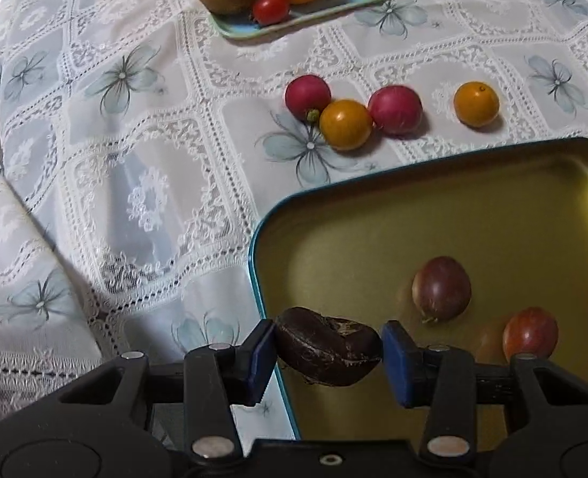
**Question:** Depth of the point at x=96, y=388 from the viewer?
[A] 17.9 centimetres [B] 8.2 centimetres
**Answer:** [B] 8.2 centimetres

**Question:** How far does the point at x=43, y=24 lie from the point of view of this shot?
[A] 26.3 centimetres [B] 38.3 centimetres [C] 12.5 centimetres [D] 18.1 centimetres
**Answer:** [B] 38.3 centimetres

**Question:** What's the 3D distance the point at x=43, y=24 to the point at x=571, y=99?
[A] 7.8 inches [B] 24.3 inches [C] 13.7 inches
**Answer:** [B] 24.3 inches

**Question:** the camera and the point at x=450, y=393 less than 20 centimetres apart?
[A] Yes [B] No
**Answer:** [A] Yes

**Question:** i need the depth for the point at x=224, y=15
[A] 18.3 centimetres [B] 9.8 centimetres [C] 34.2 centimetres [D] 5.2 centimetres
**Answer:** [C] 34.2 centimetres

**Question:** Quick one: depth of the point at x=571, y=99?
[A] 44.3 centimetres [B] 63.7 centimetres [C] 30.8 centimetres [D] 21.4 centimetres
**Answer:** [C] 30.8 centimetres

